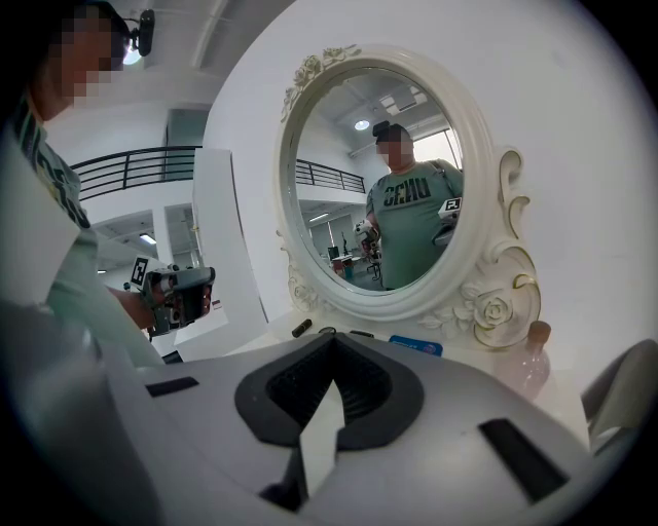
Operator: Which one is more distant from the lens: pixel 300,217 or pixel 437,293? Reply in plain English.
Robot: From the camera's viewpoint, the farther of pixel 300,217 and pixel 437,293 is pixel 300,217.
Operator: the camera and pixel 449,264 more than 30 centimetres apart?
Robot: no
Operator: If I'm looking through this camera, how far away is pixel 349,307? Reply in plain English.
Robot: Pixel 349,307 appears at a camera distance of 37.4 centimetres.
Operator: depth of pixel 289,128
Reply in plain English.
Robot: Seen from the camera, pixel 289,128 lies at a depth of 38.7 centimetres.
Operator: Tell me how far into the scene pixel 215,243 sits, measured from the camera. Reply in plain English.
Robot: The distance from the camera to pixel 215,243 is 81.9 centimetres.
